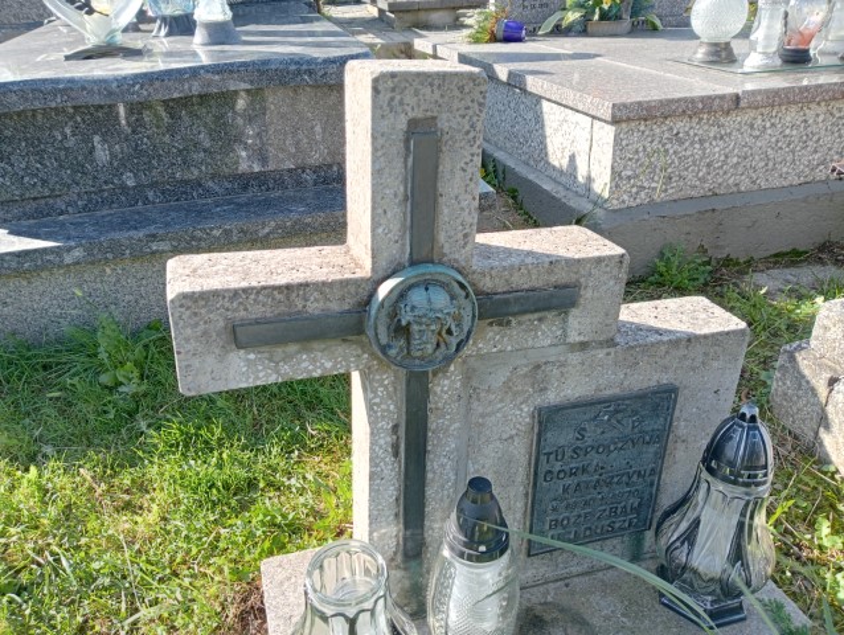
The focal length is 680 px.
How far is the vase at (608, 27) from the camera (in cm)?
315.0
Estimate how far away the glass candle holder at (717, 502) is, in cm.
94.2
